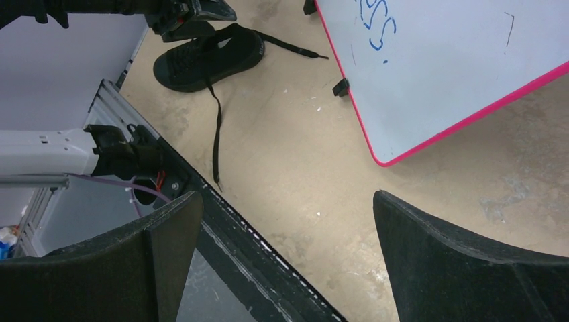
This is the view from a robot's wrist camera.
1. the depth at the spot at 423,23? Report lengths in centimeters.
26.8
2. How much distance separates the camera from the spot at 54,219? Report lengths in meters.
0.791
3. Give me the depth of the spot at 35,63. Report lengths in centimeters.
60.6
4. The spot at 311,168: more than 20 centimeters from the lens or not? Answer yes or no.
Yes
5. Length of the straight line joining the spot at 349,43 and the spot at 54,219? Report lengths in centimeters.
88.7
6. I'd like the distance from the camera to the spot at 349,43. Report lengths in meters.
0.389
